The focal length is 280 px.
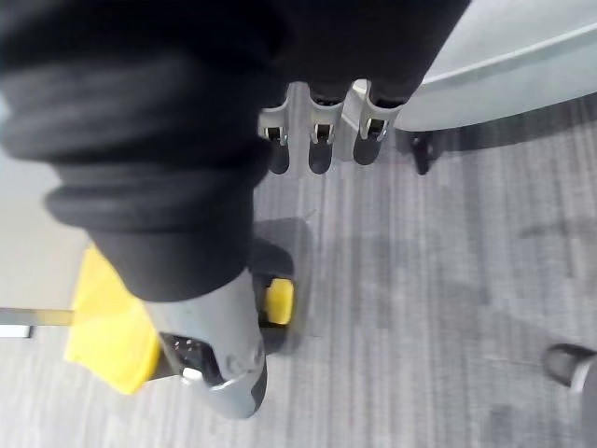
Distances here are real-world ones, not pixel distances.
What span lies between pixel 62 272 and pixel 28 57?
797 mm

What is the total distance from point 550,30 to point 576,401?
20.15 inches

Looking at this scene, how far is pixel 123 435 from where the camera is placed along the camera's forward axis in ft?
3.944

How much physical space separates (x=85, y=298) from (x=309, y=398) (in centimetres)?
57.9

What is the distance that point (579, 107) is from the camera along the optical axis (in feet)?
1.655

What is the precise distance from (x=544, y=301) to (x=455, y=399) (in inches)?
9.16

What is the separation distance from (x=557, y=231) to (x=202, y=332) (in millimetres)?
641

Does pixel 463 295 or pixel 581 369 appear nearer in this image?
pixel 581 369

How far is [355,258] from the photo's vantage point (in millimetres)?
719

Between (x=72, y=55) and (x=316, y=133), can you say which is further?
(x=316, y=133)

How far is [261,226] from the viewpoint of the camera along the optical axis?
983 millimetres

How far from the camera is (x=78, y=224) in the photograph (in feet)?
0.161

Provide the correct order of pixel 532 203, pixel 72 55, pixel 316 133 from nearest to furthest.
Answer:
pixel 72 55 < pixel 316 133 < pixel 532 203

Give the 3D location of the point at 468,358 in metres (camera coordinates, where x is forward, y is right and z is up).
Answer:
(0.518, 0.328, -0.231)

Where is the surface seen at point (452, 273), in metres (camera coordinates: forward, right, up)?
(0.572, 0.328, -0.081)

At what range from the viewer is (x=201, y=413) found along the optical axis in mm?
926

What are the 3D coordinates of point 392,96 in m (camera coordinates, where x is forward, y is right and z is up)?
(0.109, 0.039, 0.053)

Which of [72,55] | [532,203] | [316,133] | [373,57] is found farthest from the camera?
[532,203]

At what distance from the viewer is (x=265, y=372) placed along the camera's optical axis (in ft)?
0.275

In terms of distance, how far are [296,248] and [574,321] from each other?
60.9 cm

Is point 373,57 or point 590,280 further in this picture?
point 590,280

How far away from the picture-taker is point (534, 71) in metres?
0.306

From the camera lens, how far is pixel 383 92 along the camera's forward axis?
108 mm
